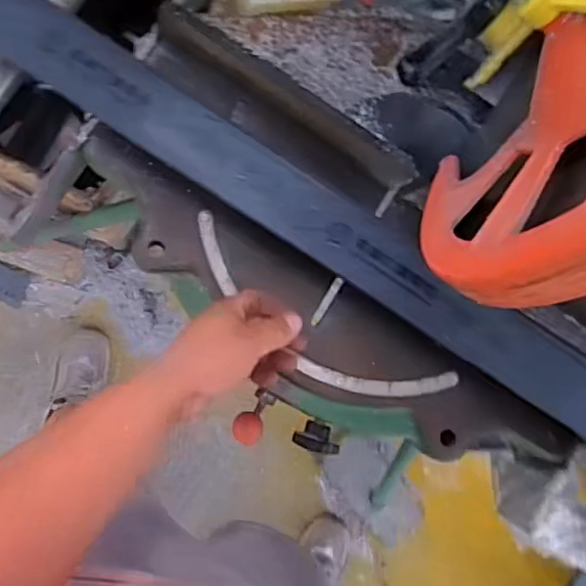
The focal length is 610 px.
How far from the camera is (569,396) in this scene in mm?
613

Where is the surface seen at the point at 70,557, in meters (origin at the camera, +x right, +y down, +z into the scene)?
(-0.145, 0.166, 0.394)

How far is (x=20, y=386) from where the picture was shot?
1.295m

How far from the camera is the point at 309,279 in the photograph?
1.970 feet

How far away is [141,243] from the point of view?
0.569 meters

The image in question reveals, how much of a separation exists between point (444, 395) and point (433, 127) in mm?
261

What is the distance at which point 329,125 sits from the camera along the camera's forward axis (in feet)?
1.808

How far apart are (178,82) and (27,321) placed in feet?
2.928

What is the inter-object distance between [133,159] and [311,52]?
213 millimetres

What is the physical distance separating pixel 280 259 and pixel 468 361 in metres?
0.194

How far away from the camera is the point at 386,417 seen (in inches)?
24.60

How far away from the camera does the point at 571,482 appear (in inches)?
25.92

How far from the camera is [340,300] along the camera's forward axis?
600 millimetres

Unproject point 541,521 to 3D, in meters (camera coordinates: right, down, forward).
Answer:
(0.232, 0.213, 0.655)

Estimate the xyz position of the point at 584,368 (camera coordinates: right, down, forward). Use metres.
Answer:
(0.259, 0.062, 0.608)

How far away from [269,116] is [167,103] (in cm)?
10.7

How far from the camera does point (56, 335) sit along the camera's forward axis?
4.262 ft

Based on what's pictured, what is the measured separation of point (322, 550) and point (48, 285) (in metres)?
0.790
